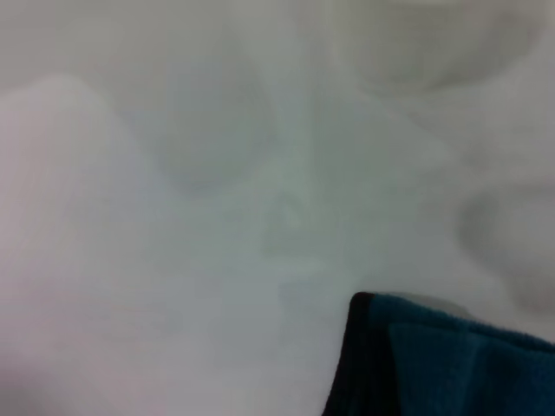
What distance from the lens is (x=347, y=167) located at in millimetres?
229

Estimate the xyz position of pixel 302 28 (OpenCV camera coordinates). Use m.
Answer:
(0.008, -0.082, 0.239)

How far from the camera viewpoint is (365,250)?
0.734ft

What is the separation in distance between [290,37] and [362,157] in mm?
64

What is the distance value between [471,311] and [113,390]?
155 millimetres

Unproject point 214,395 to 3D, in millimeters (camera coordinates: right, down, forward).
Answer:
(-29, 79, 223)

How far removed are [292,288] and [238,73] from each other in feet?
0.33

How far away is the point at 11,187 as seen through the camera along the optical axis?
0.24m

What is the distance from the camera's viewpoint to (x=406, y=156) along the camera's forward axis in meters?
0.23

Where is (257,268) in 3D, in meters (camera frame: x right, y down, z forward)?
(-0.011, 0.026, 0.226)

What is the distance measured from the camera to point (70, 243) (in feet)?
0.77

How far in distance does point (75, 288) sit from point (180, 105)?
94mm

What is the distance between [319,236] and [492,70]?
0.10m

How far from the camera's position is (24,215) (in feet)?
0.78

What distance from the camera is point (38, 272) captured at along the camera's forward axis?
23.5cm

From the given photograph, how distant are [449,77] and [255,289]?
0.12 metres

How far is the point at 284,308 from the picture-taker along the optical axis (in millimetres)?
223

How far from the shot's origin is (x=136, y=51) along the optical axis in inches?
9.59
